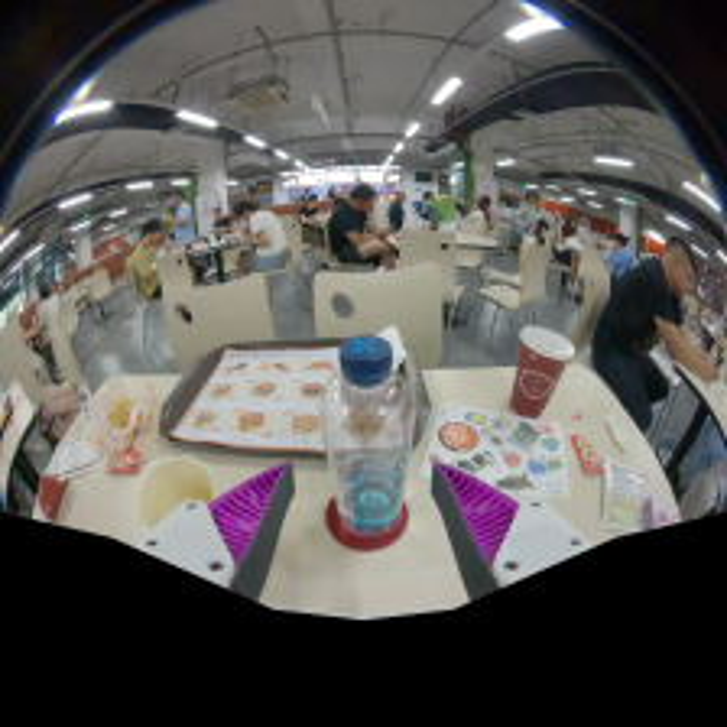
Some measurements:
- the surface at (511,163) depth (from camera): 199.7 inches
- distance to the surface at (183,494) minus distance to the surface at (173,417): -6.3 inches
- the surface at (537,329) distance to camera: 14.7 inches
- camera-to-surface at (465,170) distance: 200.3 inches
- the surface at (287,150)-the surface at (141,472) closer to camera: the surface at (141,472)
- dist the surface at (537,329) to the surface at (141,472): 25.2 inches
